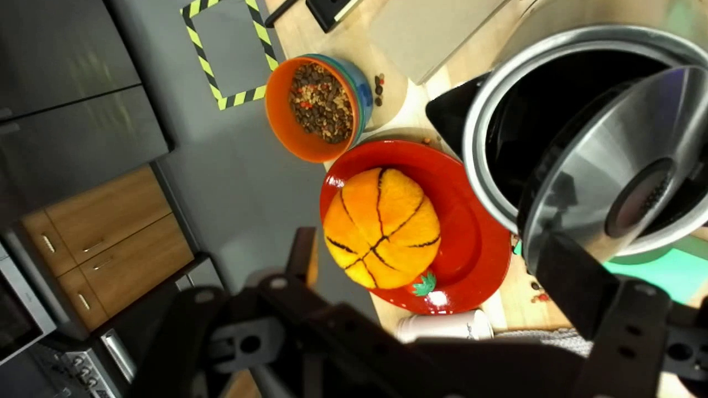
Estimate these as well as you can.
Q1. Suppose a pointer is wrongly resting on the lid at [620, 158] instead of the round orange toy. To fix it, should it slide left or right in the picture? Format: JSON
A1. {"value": "left"}

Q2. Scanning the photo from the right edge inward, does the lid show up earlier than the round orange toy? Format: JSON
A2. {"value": "yes"}

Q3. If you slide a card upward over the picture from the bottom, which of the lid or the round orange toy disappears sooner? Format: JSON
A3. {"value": "the round orange toy"}

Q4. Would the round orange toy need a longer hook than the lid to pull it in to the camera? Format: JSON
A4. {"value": "yes"}

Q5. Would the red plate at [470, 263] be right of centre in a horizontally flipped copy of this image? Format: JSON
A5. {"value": "no"}

